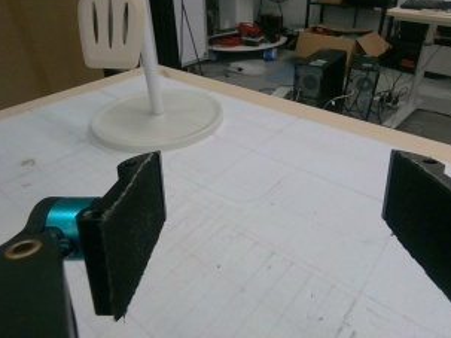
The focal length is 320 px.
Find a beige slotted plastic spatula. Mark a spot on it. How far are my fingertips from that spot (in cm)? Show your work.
Where the fingertips would meet: at (266, 177), depth: about 11.2 cm
Beige slotted plastic spatula: at (110, 2), depth: about 35.5 cm
Forward = object depth - fingertip depth = 35.5 - 11.2 = 24.3 cm
Right of the fingertips: about -15.2 cm
Down from the fingertips: about -17.9 cm
Straight-line distance = sqrt(forward^2 + right^2 + down^2) = sqrt(24.3^2 + (-15.2)^2 + (-17.9)^2) = 33.8 cm
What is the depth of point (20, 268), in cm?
5.6
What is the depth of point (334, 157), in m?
0.432
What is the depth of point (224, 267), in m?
0.286
